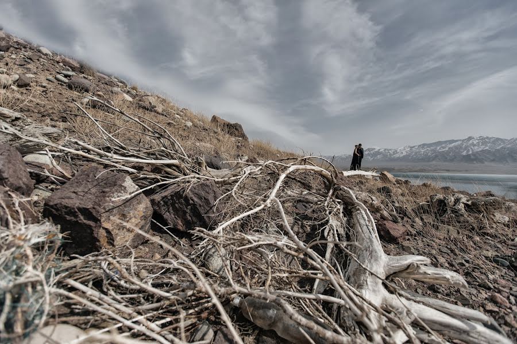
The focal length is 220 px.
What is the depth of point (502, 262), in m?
2.370
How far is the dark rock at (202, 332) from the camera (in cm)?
140.2
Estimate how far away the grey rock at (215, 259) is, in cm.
199.4
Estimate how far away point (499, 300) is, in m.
1.766
